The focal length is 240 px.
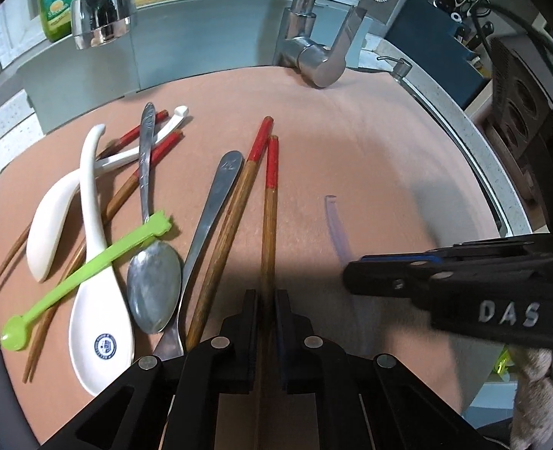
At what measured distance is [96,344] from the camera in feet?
0.28

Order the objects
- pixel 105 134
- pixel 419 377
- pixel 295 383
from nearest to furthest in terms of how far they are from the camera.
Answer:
pixel 295 383
pixel 419 377
pixel 105 134

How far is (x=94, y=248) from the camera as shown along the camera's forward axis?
4.00 inches

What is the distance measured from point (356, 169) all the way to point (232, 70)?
15.8cm

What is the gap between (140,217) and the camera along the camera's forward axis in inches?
4.89

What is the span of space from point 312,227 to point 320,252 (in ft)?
0.05

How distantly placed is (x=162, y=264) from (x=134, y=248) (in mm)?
23

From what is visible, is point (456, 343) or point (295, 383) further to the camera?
point (456, 343)

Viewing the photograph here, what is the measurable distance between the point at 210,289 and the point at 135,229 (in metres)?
0.05

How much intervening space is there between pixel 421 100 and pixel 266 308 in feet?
1.60

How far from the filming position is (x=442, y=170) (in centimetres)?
21.0

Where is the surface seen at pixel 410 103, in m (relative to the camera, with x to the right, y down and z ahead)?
(0.188, -0.171, 0.258)

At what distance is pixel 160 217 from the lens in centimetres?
11.5

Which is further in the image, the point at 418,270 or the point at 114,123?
the point at 114,123

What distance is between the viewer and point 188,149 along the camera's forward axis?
151 mm

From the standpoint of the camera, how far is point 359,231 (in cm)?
15.2

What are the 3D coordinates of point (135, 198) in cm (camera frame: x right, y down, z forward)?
(-8.9, -1.8, 12.9)

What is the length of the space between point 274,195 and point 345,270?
6.3 cm

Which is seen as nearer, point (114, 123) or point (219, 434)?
point (219, 434)

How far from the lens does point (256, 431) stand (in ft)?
0.30

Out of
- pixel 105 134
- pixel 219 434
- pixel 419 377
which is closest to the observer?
pixel 219 434

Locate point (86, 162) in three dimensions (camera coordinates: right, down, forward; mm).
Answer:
(-111, -39, 102)

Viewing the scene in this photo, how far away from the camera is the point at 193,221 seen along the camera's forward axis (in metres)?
0.13
